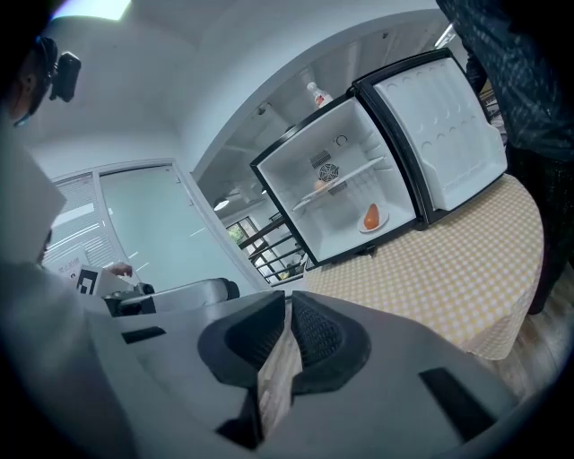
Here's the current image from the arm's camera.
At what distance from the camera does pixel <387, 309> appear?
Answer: Roughly 0.239 meters from the viewpoint.
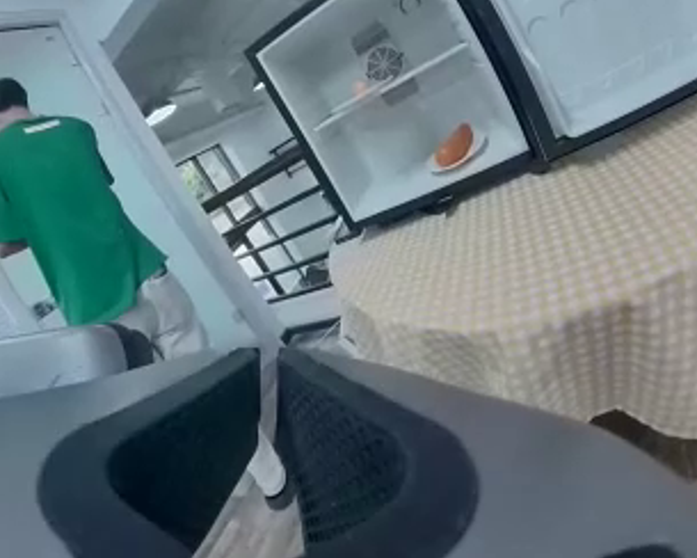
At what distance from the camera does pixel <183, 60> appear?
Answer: Roughly 3.312 meters from the viewpoint.
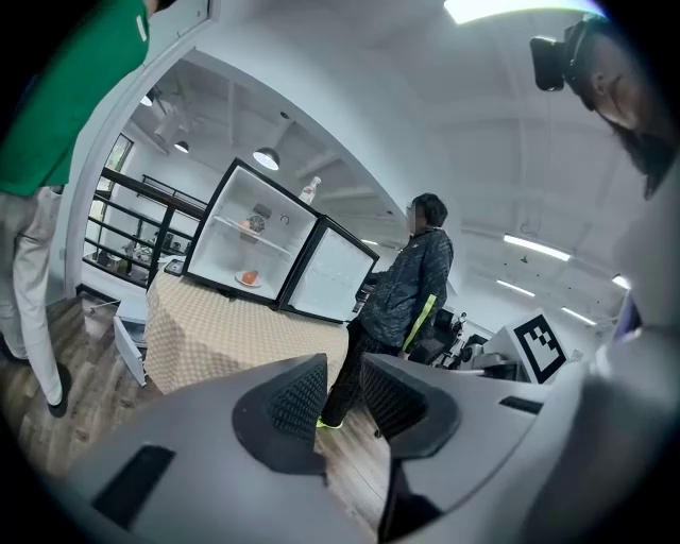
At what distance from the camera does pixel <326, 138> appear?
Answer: Roughly 1.321 meters from the viewpoint.
